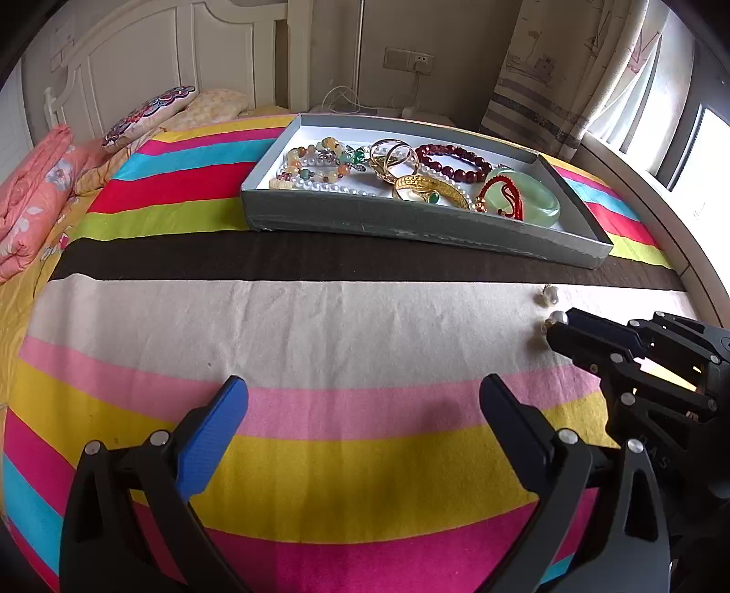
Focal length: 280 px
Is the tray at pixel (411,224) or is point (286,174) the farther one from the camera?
Point (286,174)
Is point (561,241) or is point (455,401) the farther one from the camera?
Point (561,241)
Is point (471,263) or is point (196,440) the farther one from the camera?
Point (471,263)
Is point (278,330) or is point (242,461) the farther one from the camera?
Point (278,330)
